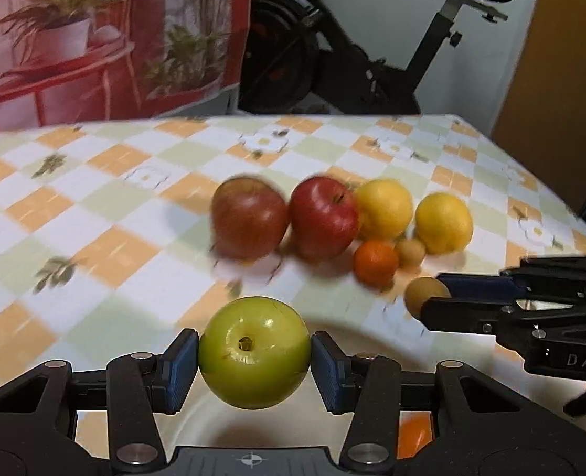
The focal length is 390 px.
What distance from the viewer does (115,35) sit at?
2.563 ft

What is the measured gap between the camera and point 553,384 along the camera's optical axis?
257 mm

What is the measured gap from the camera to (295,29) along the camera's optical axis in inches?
47.32

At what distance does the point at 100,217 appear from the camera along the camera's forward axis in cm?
31.6

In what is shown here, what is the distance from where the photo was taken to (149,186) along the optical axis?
0.360 meters

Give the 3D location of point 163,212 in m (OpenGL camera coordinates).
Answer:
(-0.114, 0.023, -0.335)

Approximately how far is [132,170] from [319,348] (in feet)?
1.041

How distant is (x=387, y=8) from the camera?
126.9 centimetres

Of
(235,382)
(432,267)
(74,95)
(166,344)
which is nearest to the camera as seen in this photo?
(235,382)

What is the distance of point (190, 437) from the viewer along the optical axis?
186mm

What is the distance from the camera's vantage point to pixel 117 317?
9.68 inches

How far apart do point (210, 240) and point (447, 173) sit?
324 millimetres

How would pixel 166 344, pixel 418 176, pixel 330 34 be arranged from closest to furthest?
pixel 166 344 < pixel 418 176 < pixel 330 34

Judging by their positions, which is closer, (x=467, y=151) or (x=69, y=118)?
(x=467, y=151)

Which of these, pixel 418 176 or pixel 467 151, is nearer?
pixel 418 176

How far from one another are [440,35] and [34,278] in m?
1.200

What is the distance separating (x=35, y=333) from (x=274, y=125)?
0.383m

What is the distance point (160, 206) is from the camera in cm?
34.0

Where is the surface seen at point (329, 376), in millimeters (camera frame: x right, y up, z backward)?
(12, -43, -116)

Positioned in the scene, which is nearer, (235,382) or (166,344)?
(235,382)

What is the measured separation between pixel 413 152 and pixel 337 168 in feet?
0.451

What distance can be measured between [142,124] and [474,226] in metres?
0.414

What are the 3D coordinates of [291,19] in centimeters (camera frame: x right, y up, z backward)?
(1.2, 74.5, -119.2)
